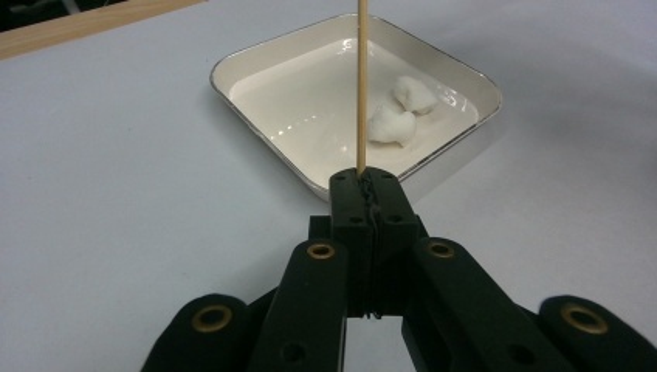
Q: Could a parallel gripper set to 4 centimetres close around the white marshmallow at pixel <419, 101>? (Y/N)
A: Y
Q: How long is it, the white marshmallow at pixel <419, 101>? Use cm.
A: Approximately 3.2 centimetres
Q: How far off is the white plate at pixel <284, 81> from whoever took this picture? Use cm.
A: Approximately 24.5 centimetres
Q: Give me the range from the camera to the white marshmallow at pixel <419, 101>. Use cm.
A: Approximately 22.6 centimetres
